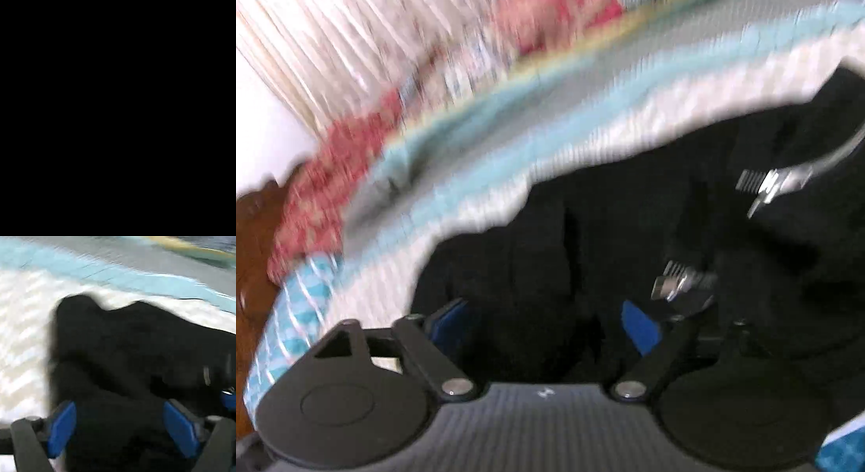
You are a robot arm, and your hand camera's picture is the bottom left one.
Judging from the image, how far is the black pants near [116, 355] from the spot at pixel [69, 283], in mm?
182 mm

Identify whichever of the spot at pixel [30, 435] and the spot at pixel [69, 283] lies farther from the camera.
the spot at pixel [69, 283]

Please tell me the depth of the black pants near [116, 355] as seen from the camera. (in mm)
266 mm

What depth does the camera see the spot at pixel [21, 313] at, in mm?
306 mm

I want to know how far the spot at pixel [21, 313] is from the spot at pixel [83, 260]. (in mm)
200 mm

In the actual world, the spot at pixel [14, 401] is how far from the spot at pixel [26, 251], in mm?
295 mm

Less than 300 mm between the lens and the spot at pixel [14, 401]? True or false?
true

